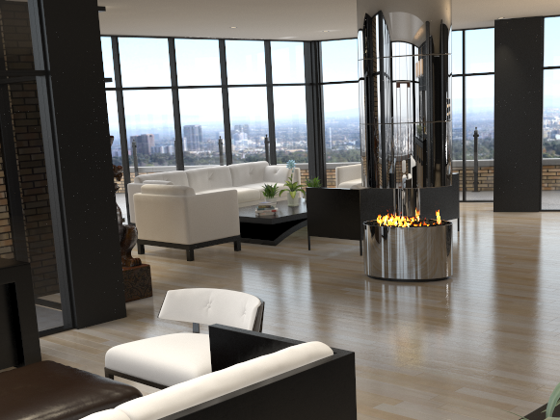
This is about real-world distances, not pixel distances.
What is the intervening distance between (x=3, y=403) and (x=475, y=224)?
344 inches

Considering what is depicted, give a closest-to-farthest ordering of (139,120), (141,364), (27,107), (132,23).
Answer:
(141,364) < (27,107) < (132,23) < (139,120)

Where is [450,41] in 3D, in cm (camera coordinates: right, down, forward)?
(154, -150, 786)

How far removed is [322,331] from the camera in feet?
21.1

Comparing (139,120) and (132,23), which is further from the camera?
(139,120)

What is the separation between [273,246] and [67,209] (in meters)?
4.16

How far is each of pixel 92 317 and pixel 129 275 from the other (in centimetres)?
90

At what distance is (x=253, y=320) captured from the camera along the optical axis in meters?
4.45

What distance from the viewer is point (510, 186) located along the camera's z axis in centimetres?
1256

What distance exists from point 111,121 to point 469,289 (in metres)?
6.20

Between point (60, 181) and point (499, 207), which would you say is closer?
point (60, 181)

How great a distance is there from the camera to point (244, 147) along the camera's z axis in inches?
541

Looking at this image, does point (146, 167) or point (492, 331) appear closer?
point (492, 331)

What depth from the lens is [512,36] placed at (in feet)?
40.4

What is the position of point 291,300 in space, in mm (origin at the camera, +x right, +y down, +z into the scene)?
(104, 806, 7558)

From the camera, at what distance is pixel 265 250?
10259mm

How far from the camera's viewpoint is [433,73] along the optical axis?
778cm

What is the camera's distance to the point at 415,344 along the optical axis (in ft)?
19.6

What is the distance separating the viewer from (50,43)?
21.8ft

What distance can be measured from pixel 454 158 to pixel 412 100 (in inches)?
256

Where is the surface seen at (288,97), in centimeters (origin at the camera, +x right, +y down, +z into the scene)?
(15, -185, 1443)

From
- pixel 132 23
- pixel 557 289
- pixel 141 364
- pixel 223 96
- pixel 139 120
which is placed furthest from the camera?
pixel 223 96

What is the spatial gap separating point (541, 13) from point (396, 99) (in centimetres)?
497
